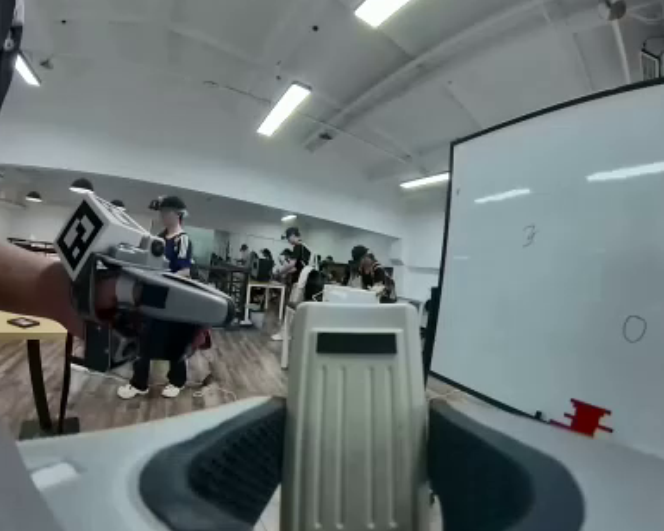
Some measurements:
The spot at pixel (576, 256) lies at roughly 486 mm from the camera.
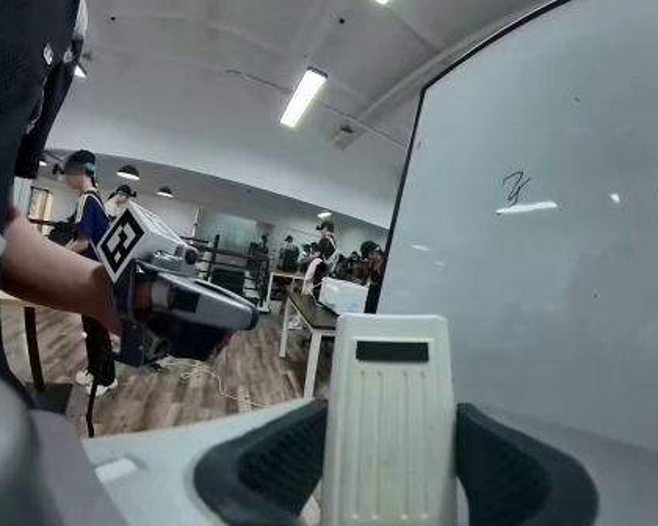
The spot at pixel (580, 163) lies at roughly 161 mm from the camera.
